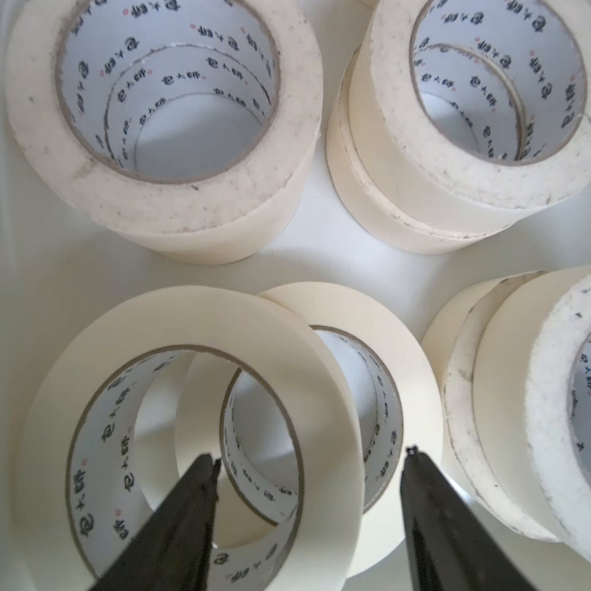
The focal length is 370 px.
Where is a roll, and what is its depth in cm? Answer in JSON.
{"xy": [148, 32], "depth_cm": 16.3}
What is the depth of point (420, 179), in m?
0.145
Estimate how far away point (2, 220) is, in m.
0.143
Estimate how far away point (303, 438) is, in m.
0.115
